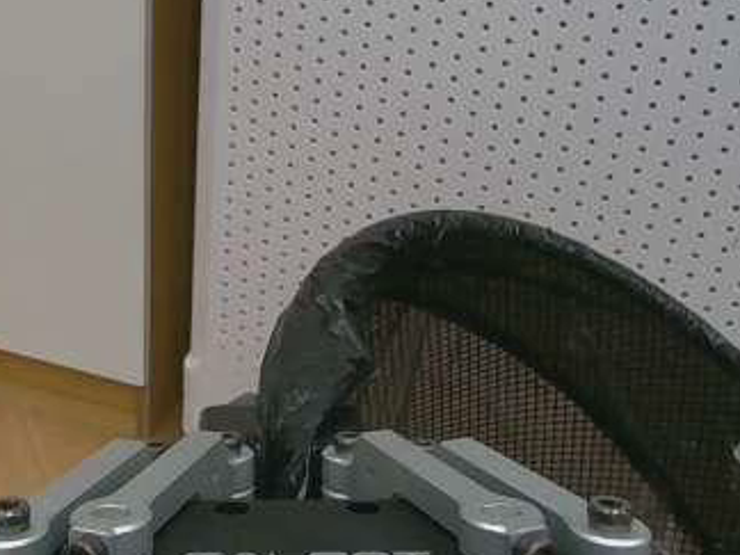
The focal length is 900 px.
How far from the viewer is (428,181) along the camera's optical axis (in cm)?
69.9

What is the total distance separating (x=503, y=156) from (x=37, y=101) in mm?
417

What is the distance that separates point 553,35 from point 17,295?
57.2cm

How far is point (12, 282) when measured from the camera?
2.865 ft

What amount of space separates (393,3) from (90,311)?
0.43 m

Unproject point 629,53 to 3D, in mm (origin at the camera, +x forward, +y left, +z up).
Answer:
(630, -173, 152)

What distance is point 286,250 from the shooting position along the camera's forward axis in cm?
75.2

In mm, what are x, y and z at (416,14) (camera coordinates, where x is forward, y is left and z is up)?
(648, -33, 189)

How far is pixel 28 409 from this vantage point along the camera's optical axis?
37.34 inches

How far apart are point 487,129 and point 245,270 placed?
0.24m

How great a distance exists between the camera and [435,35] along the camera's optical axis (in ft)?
2.14

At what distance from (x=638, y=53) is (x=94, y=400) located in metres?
0.65

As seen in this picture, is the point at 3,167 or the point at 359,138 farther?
the point at 3,167

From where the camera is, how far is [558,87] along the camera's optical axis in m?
0.65

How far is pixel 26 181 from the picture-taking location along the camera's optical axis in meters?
0.82

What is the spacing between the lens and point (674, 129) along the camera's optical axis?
645mm

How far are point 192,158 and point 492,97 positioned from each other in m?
0.29

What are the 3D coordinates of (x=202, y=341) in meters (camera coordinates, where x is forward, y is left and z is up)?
(0.815, 0.154, -0.058)

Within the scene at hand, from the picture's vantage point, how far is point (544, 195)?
0.68 m
